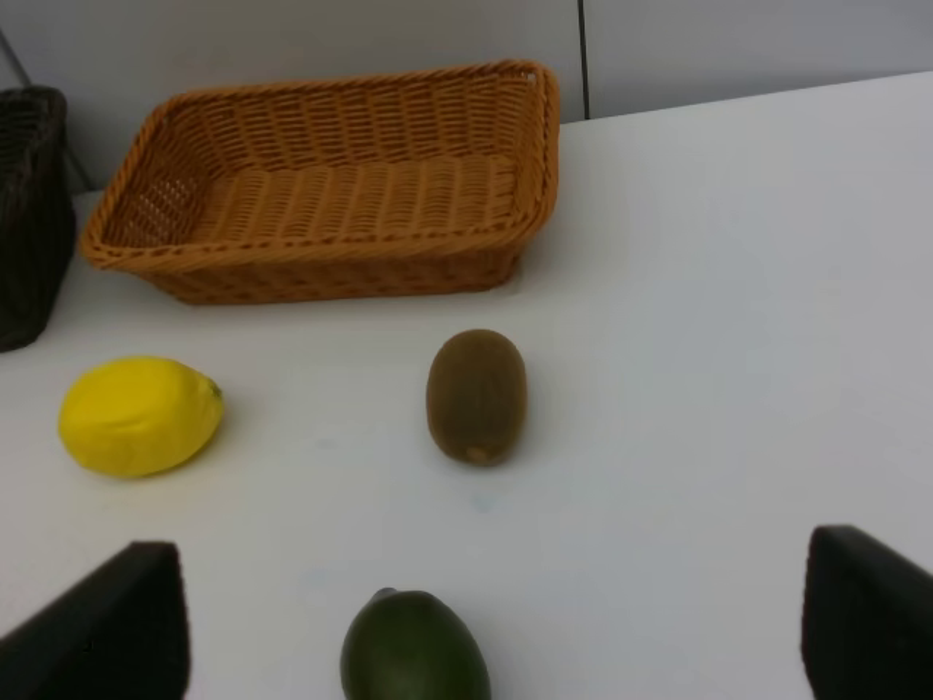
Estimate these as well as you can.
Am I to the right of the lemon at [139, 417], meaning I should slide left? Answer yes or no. Yes
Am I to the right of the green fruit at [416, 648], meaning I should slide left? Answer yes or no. Yes
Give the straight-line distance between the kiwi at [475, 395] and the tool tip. Roughly 32.4 cm
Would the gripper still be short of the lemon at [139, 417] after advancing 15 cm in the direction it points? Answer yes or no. Yes
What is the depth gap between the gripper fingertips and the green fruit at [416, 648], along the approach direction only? Roughly 17.5 cm
